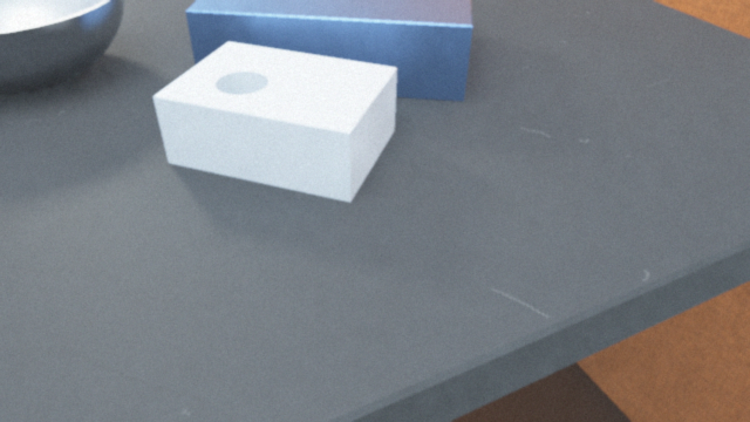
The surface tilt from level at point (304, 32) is 90°.
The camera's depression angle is 38°.
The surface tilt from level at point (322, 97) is 0°.
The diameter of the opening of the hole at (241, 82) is 24 millimeters.
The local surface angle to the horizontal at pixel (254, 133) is 90°.
